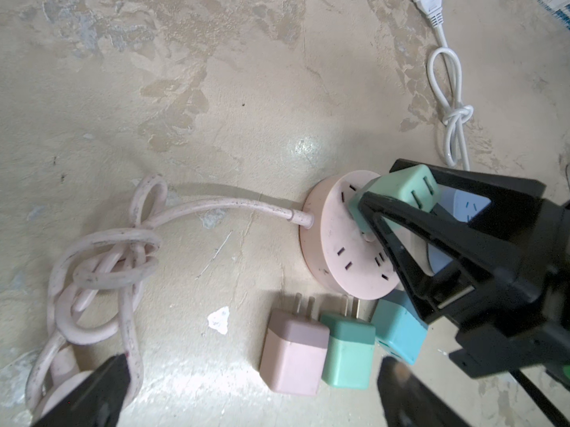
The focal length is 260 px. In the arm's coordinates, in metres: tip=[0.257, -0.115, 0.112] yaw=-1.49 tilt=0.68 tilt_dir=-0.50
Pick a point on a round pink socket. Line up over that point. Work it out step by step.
Round pink socket: at (335, 244)
Spot straight below the gripper: (192, 280)
Gap right in the image ≈ 0.104 m
Gap up in the image ≈ 0.021 m
Image right, in the arm's axes = (cos(yaw), sin(yaw)) = (cos(-1.49), sin(-1.49)) = (0.081, -0.997)
Image up, in the arm's axes = (-sin(yaw), cos(yaw)) = (0.997, 0.081)
Move = gap right × image right + gap up × image up = 0.104 × (0.081, -0.997) + 0.021 × (0.997, 0.081) = (0.029, -0.102) m
Goal = tip + move = (0.257, -0.115) + (0.029, -0.102) = (0.286, -0.217) m
Distance to move = √(0.029² + (-0.102)²) = 0.106 m
Already lined up (within 0.02 m)? 0.106 ≥ 0.02, so no
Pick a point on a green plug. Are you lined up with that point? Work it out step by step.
Green plug: at (396, 194)
Spot straight below the gripper: (192, 280)
Gap right in the image ≈ 0.114 m
Gap up in the image ≈ 0.055 m
Image right, in the arm's axes = (cos(yaw), sin(yaw)) = (cos(-1.49), sin(-1.49)) = (0.081, -0.997)
Image up, in the arm's axes = (-sin(yaw), cos(yaw)) = (0.997, 0.081)
Move = gap right × image right + gap up × image up = 0.114 × (0.081, -0.997) + 0.055 × (0.997, 0.081) = (0.064, -0.109) m
Goal = tip + move = (0.257, -0.115) + (0.064, -0.109) = (0.321, -0.224) m
Distance to move = √(0.064² + (-0.109)²) = 0.126 m
Lined up (within 0.02 m)? 0.126 ≥ 0.02, so no
